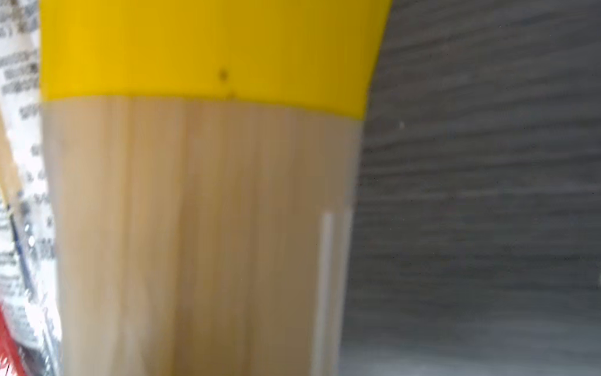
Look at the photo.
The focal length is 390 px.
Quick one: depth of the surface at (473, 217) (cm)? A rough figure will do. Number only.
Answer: 12
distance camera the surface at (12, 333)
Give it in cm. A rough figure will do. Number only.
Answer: 14
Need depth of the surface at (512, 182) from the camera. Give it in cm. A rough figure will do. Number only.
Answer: 11
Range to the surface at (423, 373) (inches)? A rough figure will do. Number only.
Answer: 5
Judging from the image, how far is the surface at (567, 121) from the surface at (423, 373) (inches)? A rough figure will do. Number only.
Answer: 3
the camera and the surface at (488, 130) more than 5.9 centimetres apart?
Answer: yes
